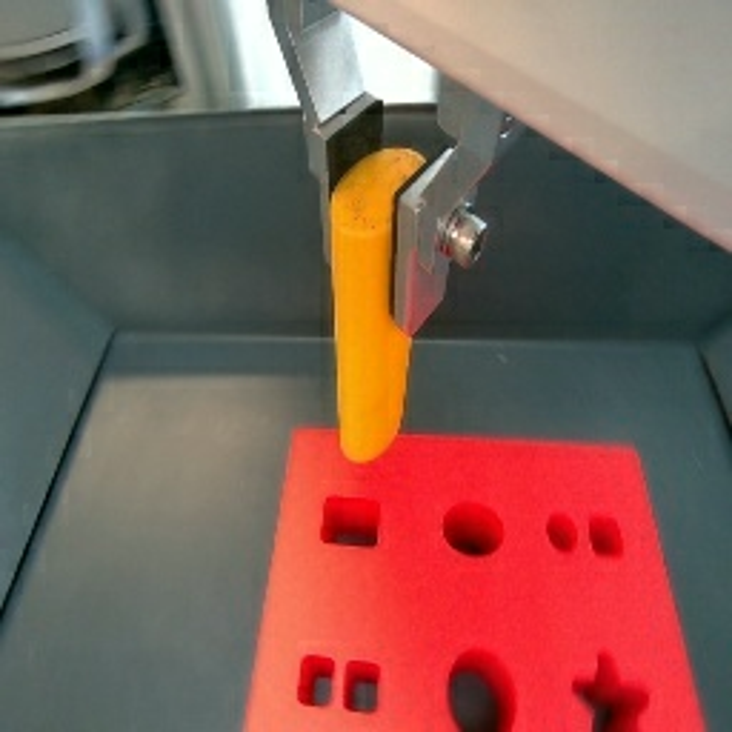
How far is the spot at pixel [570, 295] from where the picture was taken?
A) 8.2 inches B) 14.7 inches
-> B)
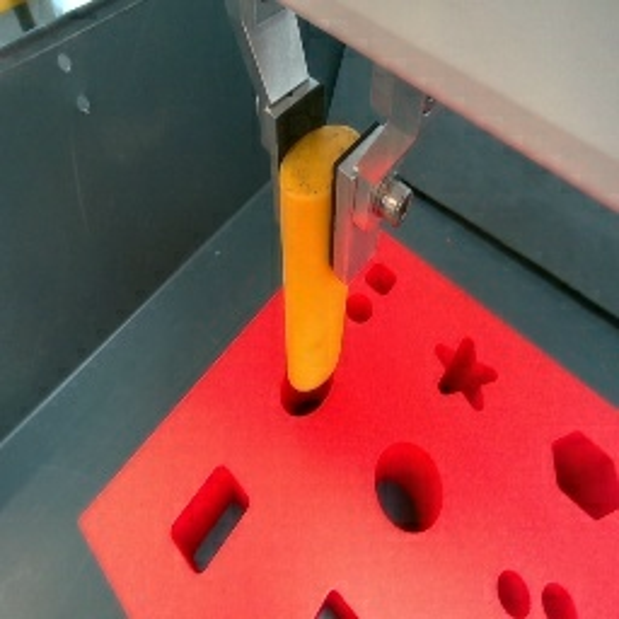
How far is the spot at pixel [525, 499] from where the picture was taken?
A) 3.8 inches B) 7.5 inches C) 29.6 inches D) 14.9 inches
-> B)
